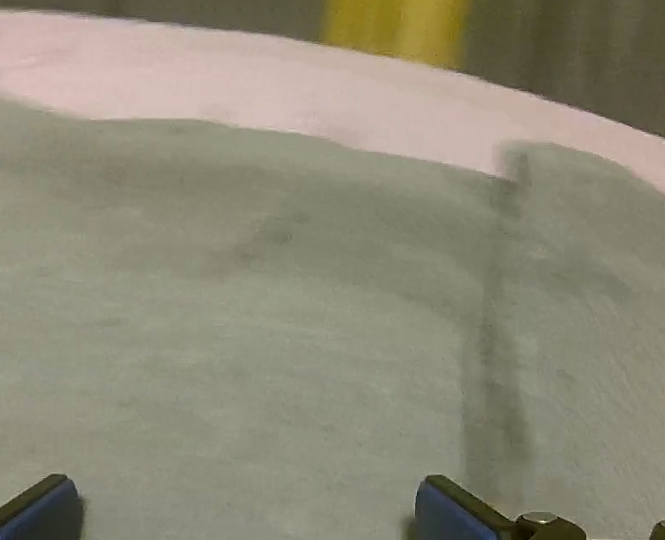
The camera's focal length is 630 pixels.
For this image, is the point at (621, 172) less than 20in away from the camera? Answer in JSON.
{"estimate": true}
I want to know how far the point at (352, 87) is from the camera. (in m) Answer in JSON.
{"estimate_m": 0.455}
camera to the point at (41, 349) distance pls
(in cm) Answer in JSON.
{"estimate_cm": 20.8}
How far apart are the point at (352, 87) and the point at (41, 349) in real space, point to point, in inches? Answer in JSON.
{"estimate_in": 12.6}
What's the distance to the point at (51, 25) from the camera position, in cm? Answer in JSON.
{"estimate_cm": 48.9}
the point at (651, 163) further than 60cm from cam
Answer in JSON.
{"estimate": false}
